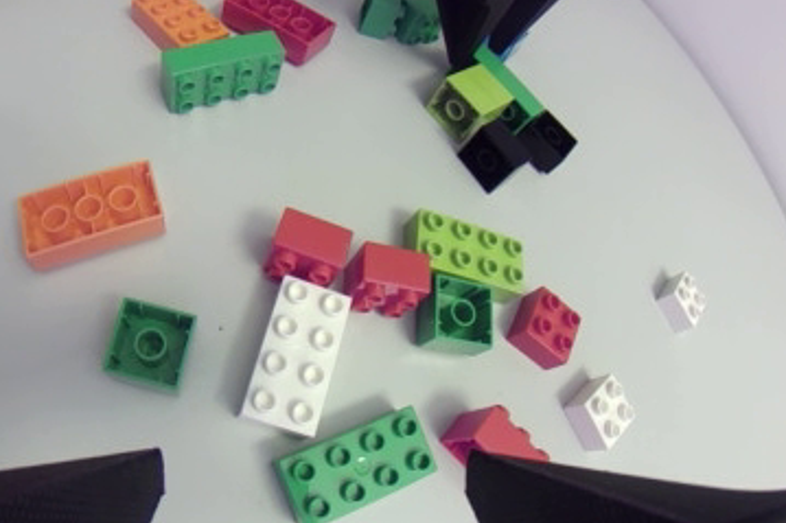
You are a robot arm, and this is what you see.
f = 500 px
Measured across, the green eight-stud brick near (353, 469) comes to 3.1 centimetres.
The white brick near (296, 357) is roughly 3.2 centimetres across.
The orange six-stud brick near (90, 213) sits 20.3 centimetres from the camera.
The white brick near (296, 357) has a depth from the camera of 20.4 centimetres.
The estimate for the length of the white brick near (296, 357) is 6.4 centimetres.
